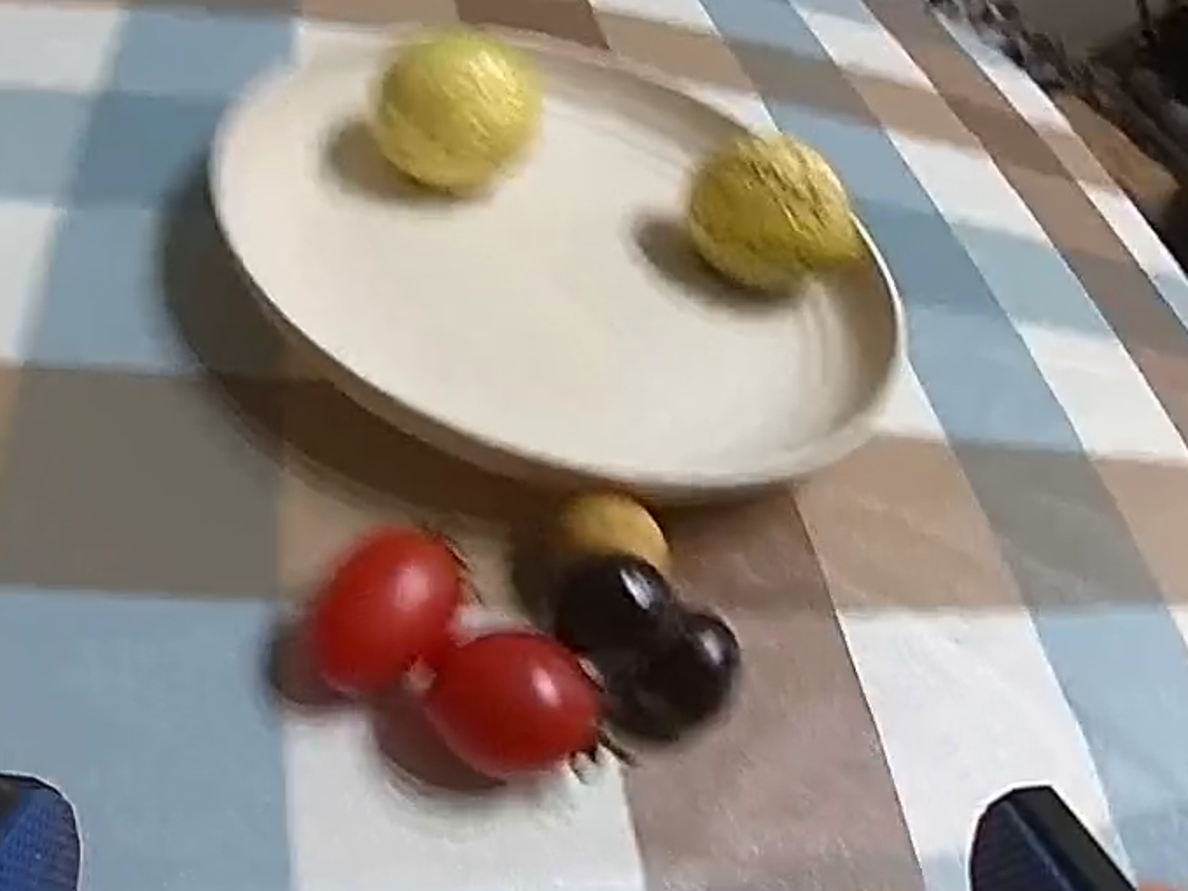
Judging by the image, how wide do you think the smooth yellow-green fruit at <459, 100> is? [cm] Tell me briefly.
Probably around 4.6 centimetres.
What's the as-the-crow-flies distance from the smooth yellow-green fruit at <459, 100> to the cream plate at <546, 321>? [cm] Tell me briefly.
Estimated: 6.8 centimetres.
